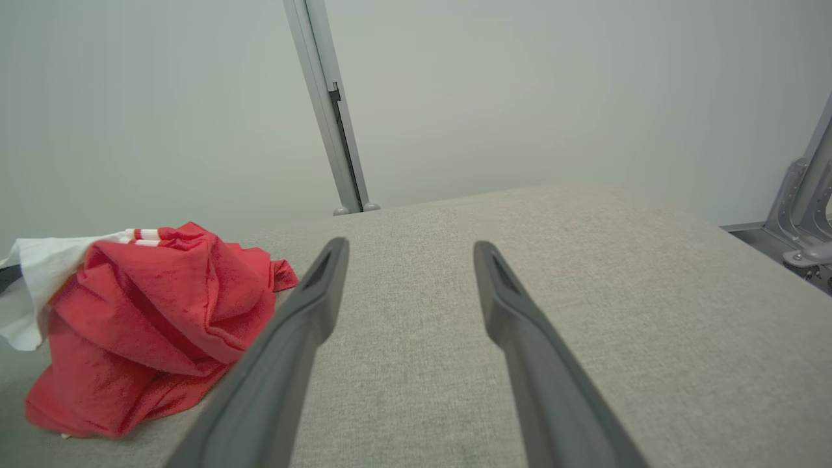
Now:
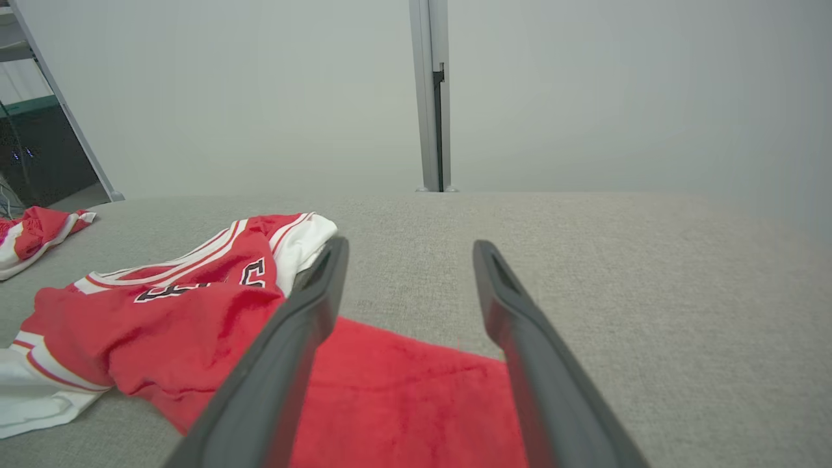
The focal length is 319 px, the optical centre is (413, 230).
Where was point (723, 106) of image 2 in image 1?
[601, 95]
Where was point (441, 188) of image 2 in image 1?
[360, 206]
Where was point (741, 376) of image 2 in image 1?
[609, 369]
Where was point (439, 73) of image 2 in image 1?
[334, 92]
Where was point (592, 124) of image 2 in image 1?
[490, 126]
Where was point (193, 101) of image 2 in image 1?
[70, 150]
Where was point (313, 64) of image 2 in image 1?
[199, 96]
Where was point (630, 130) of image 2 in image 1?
[524, 128]
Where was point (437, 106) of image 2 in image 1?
[340, 125]
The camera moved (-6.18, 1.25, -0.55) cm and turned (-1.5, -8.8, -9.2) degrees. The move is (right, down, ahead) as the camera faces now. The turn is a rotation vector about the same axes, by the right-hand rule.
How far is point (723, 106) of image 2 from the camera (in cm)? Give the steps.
In image 1: (601, 95)
Lens distortion: too large to triangulate
Depth ≈ 53.2 cm
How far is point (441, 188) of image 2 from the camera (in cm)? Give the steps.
In image 1: (360, 206)
Lens distortion: small
Corrected for the turn = (360, 206) rotated by (1.5, 8.8, 9.2) degrees = (414, 194)
Disparity in x = 414 - 441 = -27 px
Pixels from centre = 414 - 413 = 1 px
Depth = (focal length * move right - pixels from centre * move ahead) / disparity = (319 * (-6.18) - 1 * (-0.55)) / (-27) = (-1971.42 - (-0.55)) / (-27) = -1970.87 / (-27) = 73.0 cm
